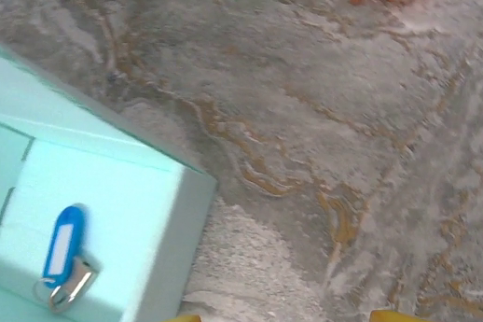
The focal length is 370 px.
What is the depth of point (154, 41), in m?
0.24
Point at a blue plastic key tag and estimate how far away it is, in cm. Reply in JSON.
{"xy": [66, 241], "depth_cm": 21.4}
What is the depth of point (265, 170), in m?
0.20
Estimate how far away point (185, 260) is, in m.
0.19
